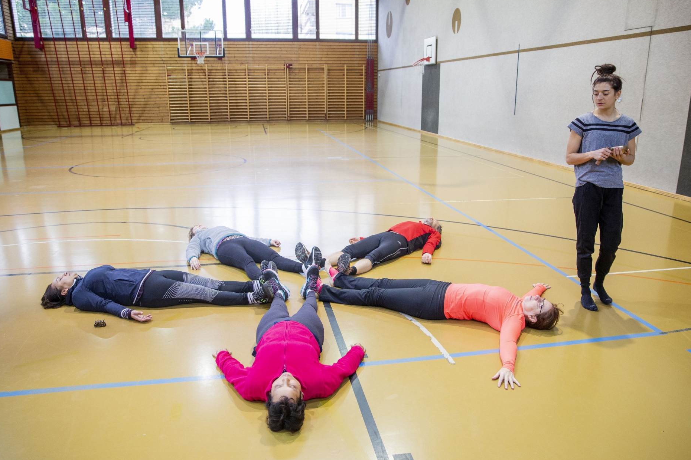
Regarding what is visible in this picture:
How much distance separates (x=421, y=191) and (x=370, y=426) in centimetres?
498

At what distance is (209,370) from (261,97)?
18.3 meters

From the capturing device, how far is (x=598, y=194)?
3.15 meters

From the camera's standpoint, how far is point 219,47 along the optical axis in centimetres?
1853

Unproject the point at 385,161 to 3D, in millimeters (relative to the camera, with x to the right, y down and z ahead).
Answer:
(800, -1390, 9618)

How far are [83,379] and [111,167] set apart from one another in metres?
7.21

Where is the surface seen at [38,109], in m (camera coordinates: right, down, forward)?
(-11.70, -4.59, 18.00)

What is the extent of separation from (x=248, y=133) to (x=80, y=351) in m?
13.2

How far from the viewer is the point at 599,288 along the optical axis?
3438mm

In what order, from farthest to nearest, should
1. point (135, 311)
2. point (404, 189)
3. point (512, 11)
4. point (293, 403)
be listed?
point (512, 11) → point (404, 189) → point (135, 311) → point (293, 403)

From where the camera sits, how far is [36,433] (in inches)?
84.2

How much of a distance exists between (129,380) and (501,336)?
82.3 inches

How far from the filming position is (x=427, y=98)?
14.7 metres

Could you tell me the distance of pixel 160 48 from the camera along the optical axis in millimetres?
18165

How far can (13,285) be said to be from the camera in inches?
146

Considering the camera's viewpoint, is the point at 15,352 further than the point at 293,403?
Yes

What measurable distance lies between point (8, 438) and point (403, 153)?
9397 mm

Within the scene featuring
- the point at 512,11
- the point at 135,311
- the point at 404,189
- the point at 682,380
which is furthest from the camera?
the point at 512,11

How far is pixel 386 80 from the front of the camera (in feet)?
62.1

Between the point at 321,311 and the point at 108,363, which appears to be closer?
the point at 108,363

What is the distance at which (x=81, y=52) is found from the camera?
58.3ft

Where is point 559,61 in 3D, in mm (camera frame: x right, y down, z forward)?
(3838, -3025, 8563)
